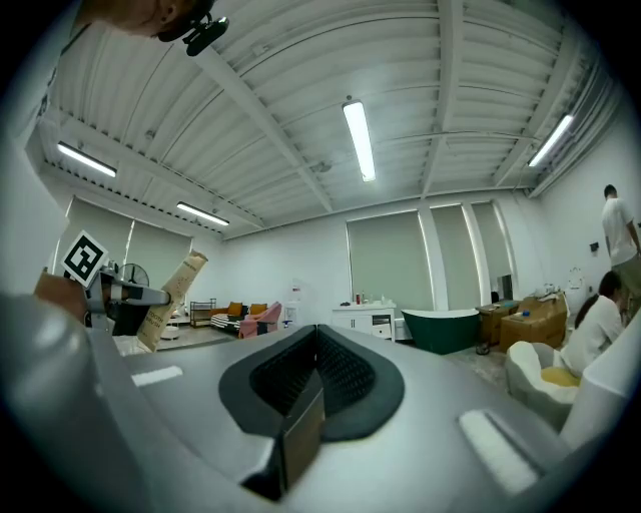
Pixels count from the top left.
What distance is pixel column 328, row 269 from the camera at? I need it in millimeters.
3046 mm
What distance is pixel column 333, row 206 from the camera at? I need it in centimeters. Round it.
303 cm
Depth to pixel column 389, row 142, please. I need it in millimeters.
1381 mm
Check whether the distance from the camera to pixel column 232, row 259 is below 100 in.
no
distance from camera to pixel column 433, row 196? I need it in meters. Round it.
2.53 m
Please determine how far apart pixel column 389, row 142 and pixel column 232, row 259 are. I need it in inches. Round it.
179 in
